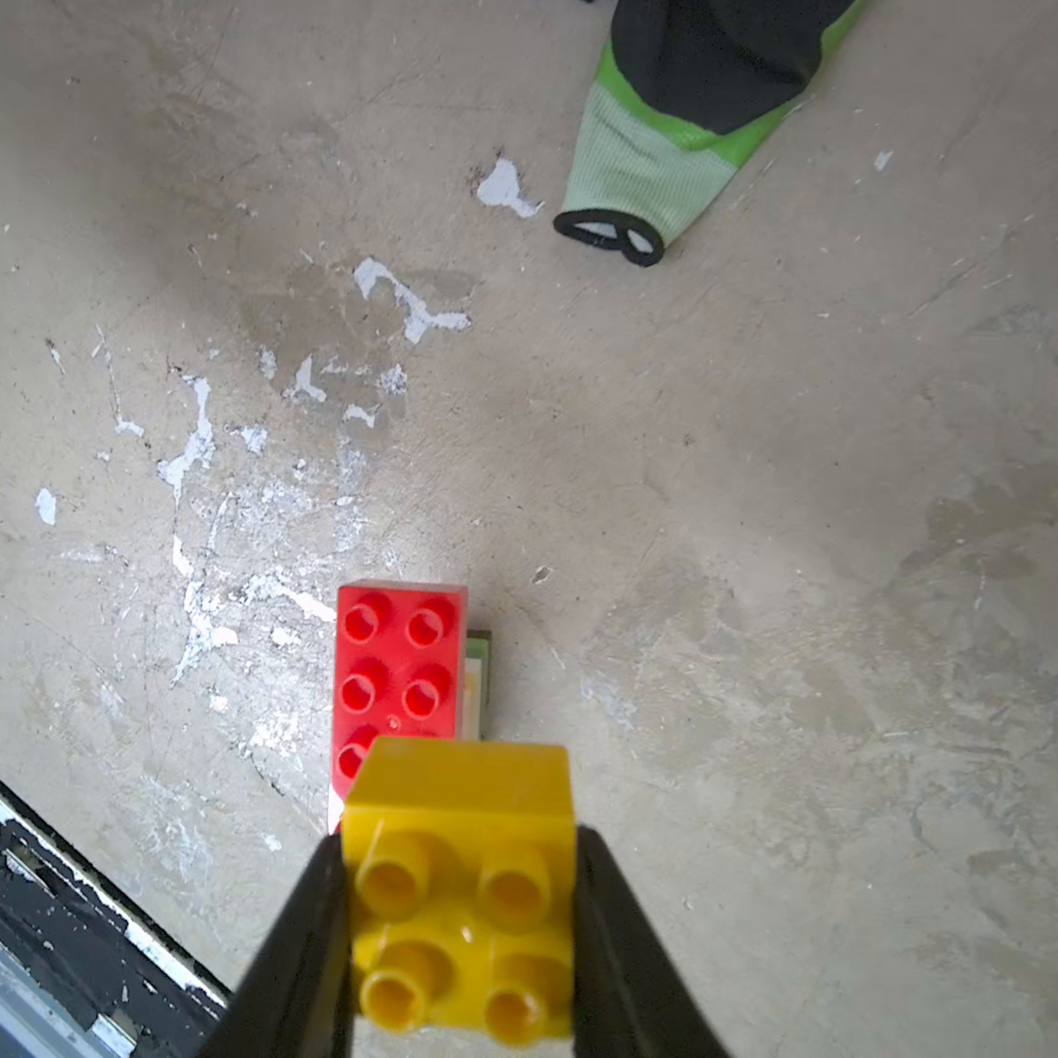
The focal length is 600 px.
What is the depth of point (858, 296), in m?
0.26
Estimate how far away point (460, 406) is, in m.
0.28
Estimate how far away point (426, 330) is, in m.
0.28
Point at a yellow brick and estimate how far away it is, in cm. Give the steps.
Location: (458, 813)
Edges: (350, 888), (571, 894)
Apparent size = √((571 − 350)² + (894 − 888)²) = 221 px
Real size ≈ 2.9 cm
Distance = focal length × real size / apparent size = 600 × 2.9 / 221 = 7.9 cm
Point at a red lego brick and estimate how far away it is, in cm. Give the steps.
Location: (399, 622)
Edges: (334, 689), (461, 694)
Apparent size = √((461 − 334)² + (694 − 689)²) = 127 px
Real size ≈ 3.2 cm
Distance = focal length × real size / apparent size = 600 × 3.2 / 127 = 15.1 cm
